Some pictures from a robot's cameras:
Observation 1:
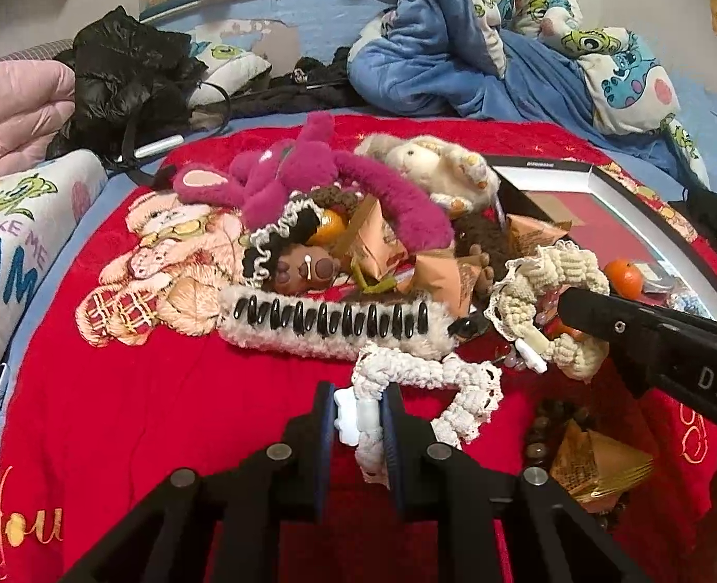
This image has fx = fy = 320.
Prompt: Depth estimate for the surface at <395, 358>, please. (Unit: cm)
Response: 12.7 centimeters

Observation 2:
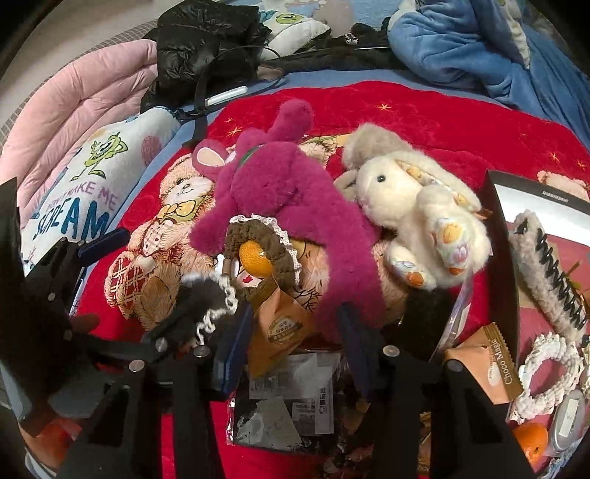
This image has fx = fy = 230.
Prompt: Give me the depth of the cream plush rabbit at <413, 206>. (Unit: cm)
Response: 11.9 centimeters

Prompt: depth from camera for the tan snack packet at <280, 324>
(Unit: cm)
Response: 12.2 centimeters

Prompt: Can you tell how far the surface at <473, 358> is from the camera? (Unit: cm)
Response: 7.6 centimeters

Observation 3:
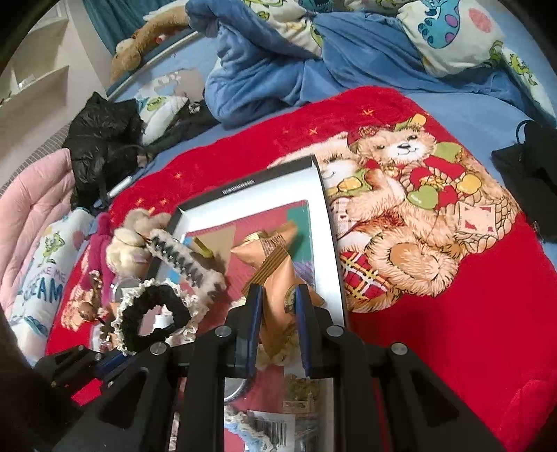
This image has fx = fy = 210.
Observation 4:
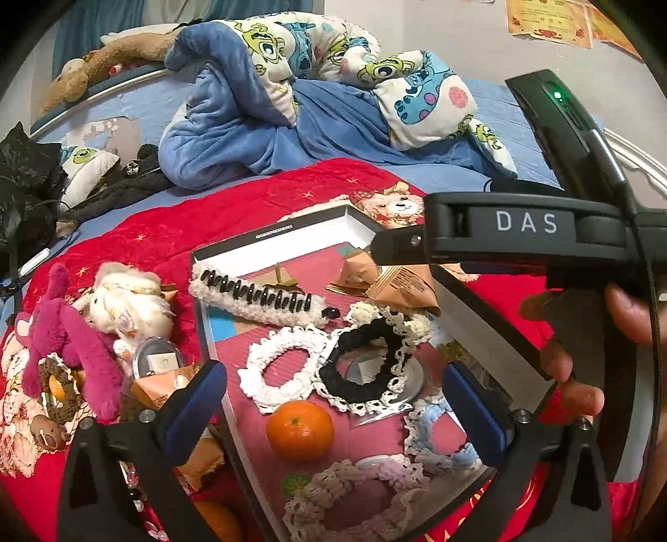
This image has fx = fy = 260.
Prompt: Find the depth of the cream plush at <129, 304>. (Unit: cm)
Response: 15.2 centimeters

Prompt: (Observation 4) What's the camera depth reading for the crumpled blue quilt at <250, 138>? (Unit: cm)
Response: 59.6 centimeters

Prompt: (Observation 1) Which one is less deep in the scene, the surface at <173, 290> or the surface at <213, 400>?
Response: the surface at <213, 400>

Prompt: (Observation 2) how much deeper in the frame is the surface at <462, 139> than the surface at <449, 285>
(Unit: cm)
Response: 11.7 centimeters

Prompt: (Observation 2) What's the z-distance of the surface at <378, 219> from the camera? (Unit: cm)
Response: 13.8 centimeters

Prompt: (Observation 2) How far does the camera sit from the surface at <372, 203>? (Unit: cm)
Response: 13.6 centimeters

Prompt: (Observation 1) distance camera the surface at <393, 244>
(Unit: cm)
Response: 20.9 centimeters

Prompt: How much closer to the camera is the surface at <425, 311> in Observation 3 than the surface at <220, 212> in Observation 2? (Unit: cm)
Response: 5.7 centimeters

